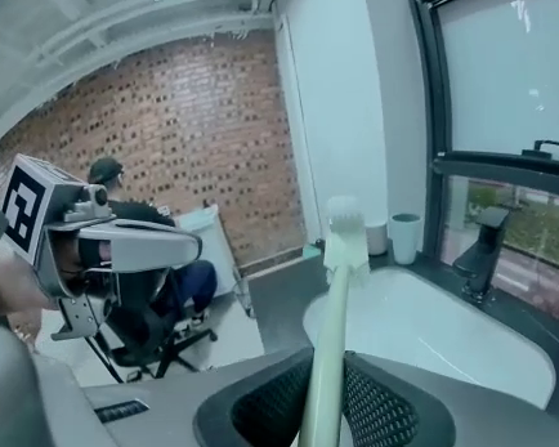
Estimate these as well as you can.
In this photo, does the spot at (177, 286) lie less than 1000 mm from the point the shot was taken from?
No.

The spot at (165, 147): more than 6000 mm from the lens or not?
No.

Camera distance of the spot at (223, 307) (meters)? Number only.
2.460

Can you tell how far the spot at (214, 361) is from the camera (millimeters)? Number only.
1676

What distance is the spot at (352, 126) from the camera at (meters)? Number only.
1.308

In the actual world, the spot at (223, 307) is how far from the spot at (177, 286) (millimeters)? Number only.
1118

